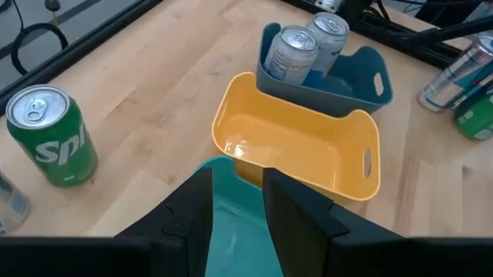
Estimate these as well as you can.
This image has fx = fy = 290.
When the yellow tray seen at column 273, row 134 is moved to the green can seen at column 47, row 127, does it go right or left in the photo? left
Which lateral direction should the end effector move to get clear of the blue tray seen at column 318, row 95? left
To line up sideways with the silver can seen at column 328, row 25, should the gripper move to the left or to the right? right
Would the gripper's fingertips be short of the silver can seen at column 328, row 25 after a 28 cm push forward? Yes
Look at the blue tray seen at column 318, row 95. Is the green can seen at column 47, row 127 closer to the camera than that, or farther? closer
When the yellow tray seen at column 273, row 134 is the comparison point, does the green can seen at column 47, row 127 sit farther from the camera or closer to it? closer
The silver can seen at column 328, row 25 won't move. To reach it, does the yellow tray seen at column 273, row 134 go up or down in the image? up
